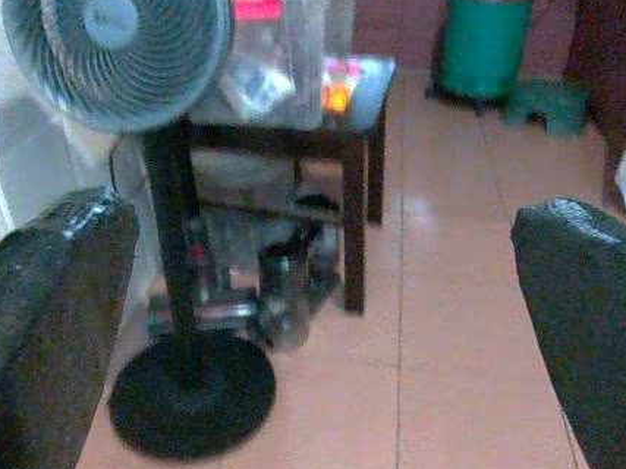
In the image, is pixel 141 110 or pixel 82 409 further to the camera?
pixel 141 110

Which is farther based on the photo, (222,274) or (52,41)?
(222,274)

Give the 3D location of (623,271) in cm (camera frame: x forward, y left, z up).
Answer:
(7.4, -3.8, -0.5)

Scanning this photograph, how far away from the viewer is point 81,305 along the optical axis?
0.075m

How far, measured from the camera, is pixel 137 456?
956 millimetres

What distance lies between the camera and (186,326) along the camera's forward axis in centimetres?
96.9

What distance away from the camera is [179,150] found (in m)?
1.038

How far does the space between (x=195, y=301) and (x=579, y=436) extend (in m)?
1.151

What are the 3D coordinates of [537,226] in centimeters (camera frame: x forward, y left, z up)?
(9.7, -3.6, 0.1)

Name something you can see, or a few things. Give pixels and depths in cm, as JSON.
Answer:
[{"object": "standing fan", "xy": [115, 10], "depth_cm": 62.6}]

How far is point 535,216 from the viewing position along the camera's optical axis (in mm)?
99

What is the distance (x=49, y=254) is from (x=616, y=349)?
70mm

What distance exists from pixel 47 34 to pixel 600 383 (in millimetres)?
691

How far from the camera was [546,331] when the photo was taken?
9.5 cm

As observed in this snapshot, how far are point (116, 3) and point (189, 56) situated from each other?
94mm

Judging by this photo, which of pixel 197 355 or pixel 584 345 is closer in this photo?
pixel 584 345

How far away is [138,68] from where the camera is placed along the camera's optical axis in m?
0.648

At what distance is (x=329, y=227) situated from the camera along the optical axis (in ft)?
3.972
